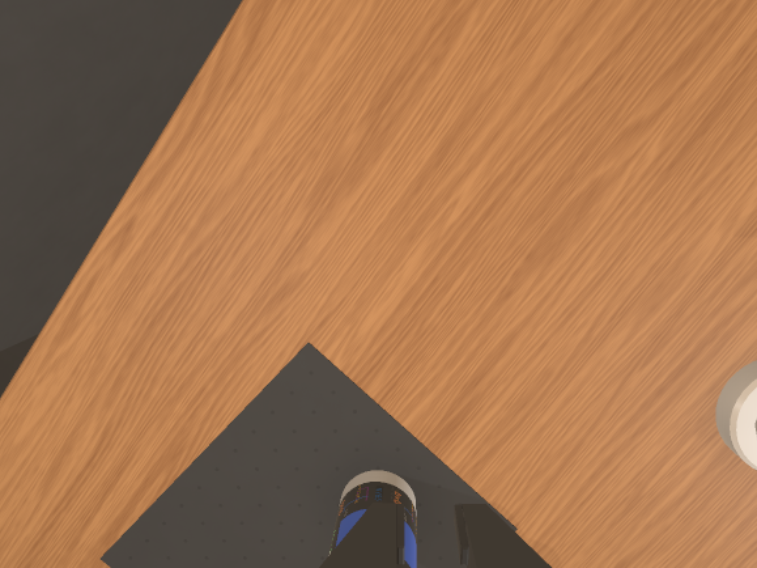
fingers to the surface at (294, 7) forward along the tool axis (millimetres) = 256
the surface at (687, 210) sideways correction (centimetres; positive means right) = +20.1
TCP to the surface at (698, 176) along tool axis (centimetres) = 24.2
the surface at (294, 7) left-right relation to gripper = left
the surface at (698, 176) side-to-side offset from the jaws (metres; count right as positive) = +0.207
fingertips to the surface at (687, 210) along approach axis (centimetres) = 24.1
